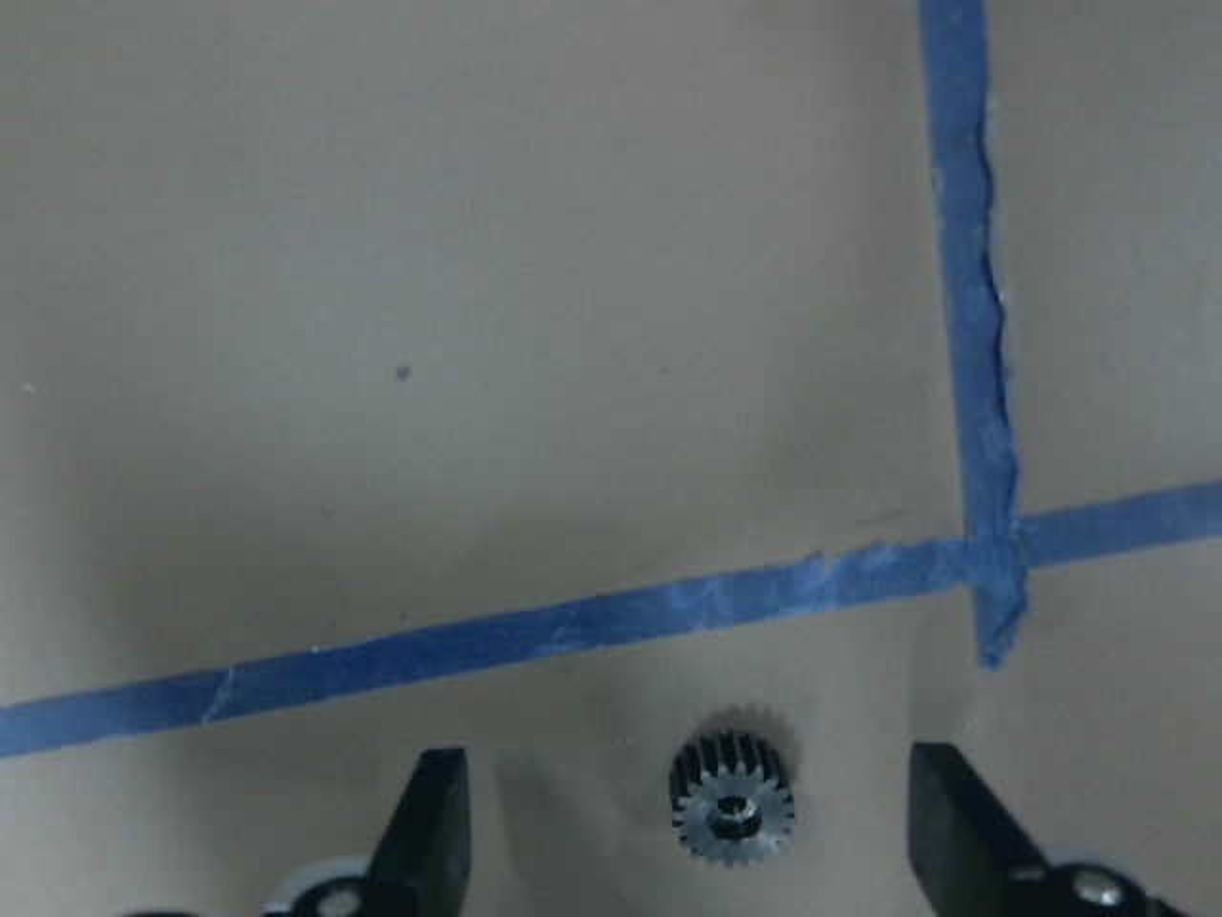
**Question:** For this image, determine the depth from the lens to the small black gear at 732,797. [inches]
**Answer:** 6.3 inches

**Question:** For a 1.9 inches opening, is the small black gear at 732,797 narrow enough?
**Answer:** Yes

